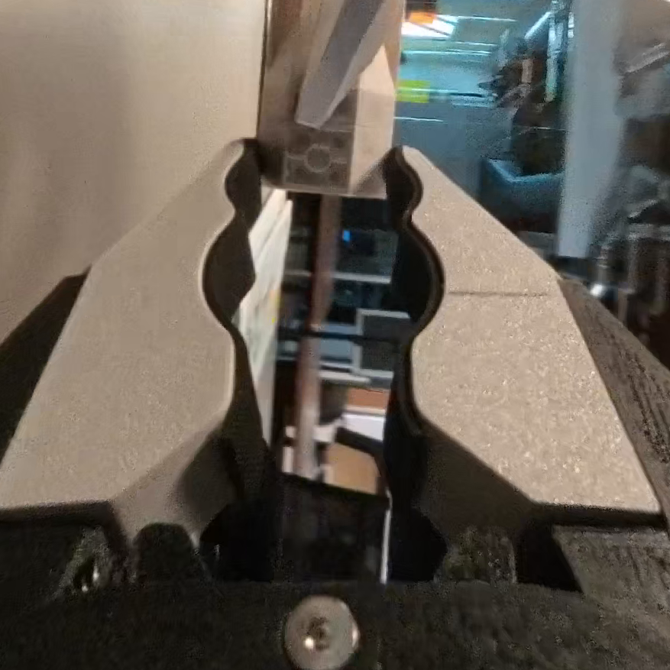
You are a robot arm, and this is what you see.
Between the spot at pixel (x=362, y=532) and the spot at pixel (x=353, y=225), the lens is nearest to the spot at pixel (x=362, y=532).
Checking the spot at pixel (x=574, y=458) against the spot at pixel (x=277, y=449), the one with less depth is the spot at pixel (x=574, y=458).
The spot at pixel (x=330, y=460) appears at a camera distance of 9.2 feet.
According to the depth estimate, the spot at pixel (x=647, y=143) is 15.6 feet from the camera.
